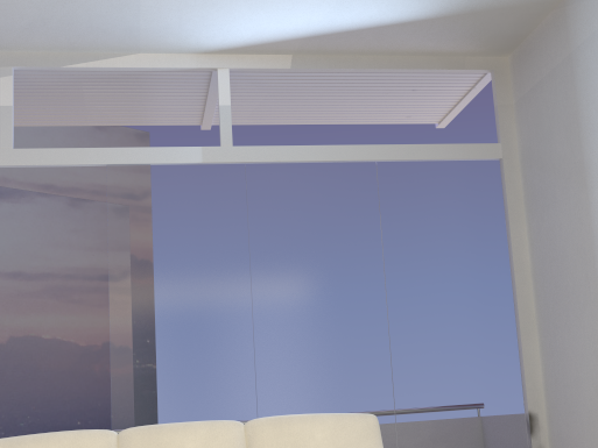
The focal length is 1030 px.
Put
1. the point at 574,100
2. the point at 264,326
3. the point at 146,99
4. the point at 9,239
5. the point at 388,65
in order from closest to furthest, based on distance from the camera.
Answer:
the point at 574,100 → the point at 264,326 → the point at 388,65 → the point at 146,99 → the point at 9,239

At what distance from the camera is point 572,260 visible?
704 cm

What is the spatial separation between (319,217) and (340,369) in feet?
3.72

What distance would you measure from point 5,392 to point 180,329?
6.12 m

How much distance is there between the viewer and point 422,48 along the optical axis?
788 cm

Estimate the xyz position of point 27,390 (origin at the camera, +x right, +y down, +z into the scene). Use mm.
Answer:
(-3304, 2035, 12979)

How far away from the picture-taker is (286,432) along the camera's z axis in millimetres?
4868

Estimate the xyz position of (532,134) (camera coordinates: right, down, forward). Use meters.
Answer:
(1.76, -0.68, 7.71)

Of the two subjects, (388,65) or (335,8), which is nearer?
(335,8)

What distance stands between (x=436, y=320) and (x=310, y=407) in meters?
1.14

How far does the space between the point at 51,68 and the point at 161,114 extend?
1.46m

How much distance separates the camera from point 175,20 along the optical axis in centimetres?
714

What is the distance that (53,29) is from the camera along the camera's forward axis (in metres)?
7.20

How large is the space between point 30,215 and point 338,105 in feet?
19.5

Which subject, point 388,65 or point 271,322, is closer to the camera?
point 271,322

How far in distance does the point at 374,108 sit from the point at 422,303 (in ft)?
7.02

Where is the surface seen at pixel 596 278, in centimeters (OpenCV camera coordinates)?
(196, 36, 668)

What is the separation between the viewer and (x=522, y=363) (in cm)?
769

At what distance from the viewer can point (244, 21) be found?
7.21 meters

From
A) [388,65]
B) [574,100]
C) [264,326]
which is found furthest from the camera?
[388,65]

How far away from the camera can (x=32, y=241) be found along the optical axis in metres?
13.4

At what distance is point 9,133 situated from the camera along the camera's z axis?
7472 mm
